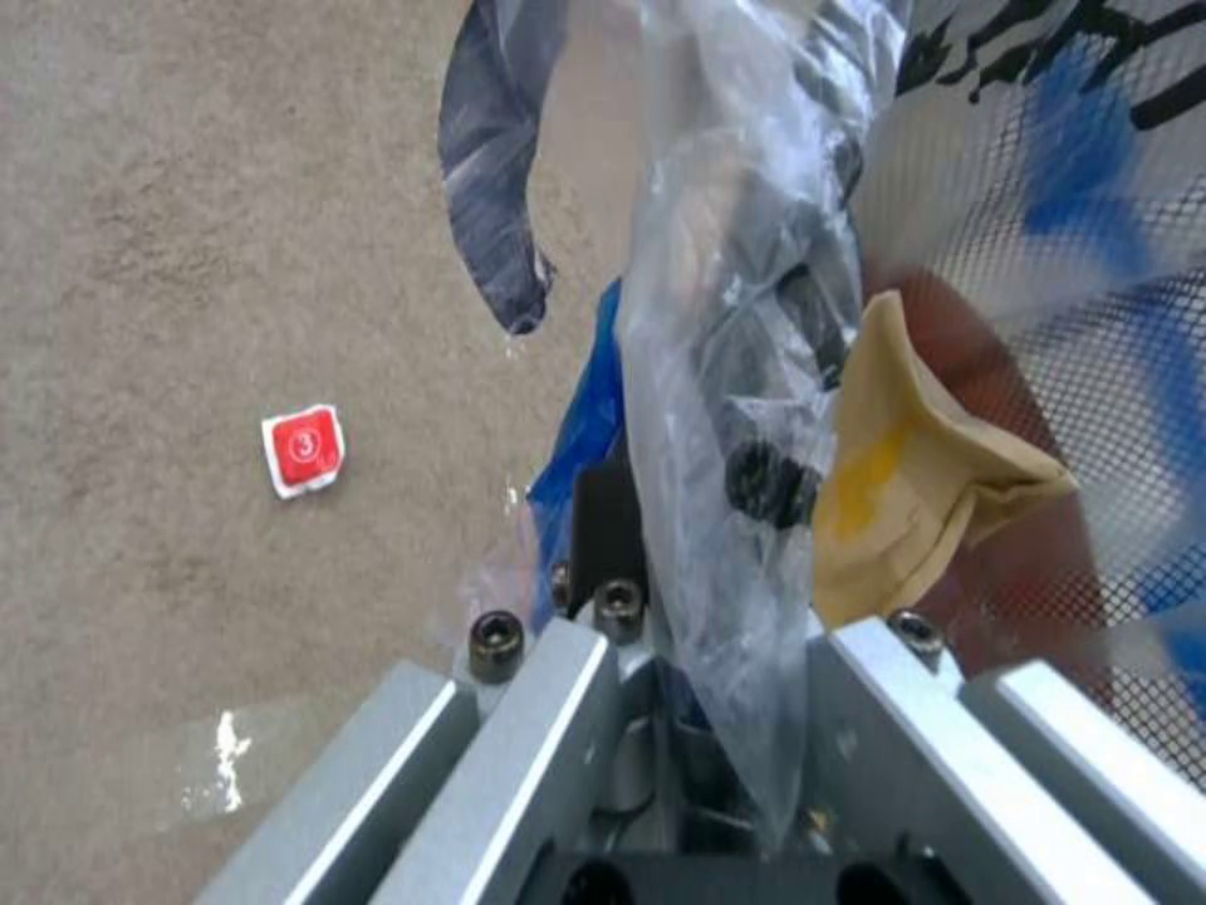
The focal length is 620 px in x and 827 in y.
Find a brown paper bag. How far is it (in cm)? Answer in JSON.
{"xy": [918, 477], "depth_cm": 18.2}
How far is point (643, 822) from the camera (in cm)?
9.6
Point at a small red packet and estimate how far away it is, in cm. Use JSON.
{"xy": [304, 450], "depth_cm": 40.7}
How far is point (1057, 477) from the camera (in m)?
0.17
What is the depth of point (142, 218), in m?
0.43
